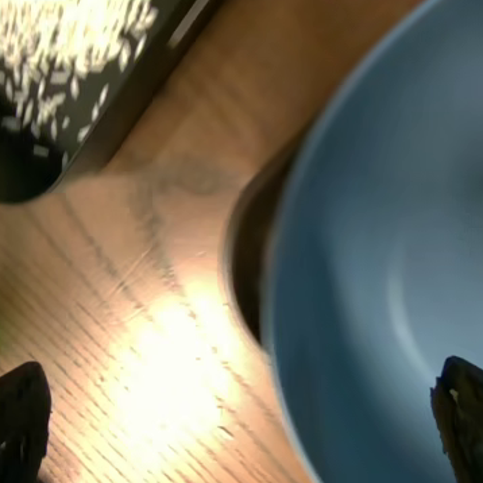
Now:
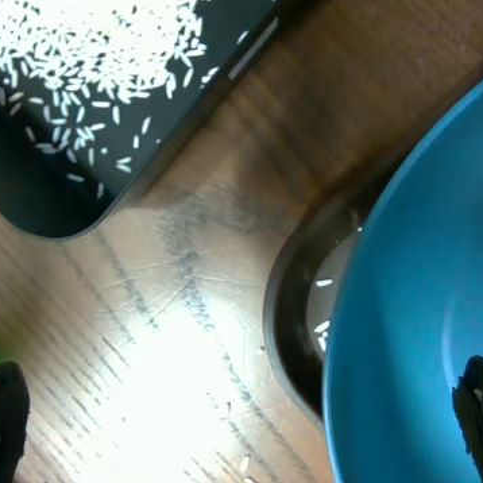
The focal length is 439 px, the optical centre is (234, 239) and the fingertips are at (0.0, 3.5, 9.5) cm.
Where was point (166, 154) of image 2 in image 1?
[122, 122]
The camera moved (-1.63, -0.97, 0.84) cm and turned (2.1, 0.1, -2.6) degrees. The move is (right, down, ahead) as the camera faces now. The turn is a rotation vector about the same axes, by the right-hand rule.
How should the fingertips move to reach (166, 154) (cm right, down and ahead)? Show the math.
In image 1: (122, 122)
Lens distortion: small
Without the rotation = (122, 122) rotated by (-2.1, -0.1, 2.6) degrees = (127, 134)
Shift in x = 127 - 166 = -39 px
Pixels from centre = 127 - 234 = -107 px
Depth = (focal length * move right - pixels from centre * move ahead) / shift = (439 * (-1.63) - (-107) * 0.84) / (-39) = (-715.57 - (-89.88)) / (-39) = -625.69 / (-39) = 16.0 cm
Right of the camera = (x - centre x) * depth / focal length = (166 - 234) * 16.0 / 439 = -2.5 cm
Down from the camera = (y - centre y) * depth / focal length = (154 - 239) * 16.0 / 439 = -3.1 cm
Offset = (right, down, depth) - fingertips = (-2.5, -3.1, 16.0) - (0.0, 3.5, 9.5) = (-2.5, -6.6, 6.5) cm
Would the fingertips close on that exact spot? no
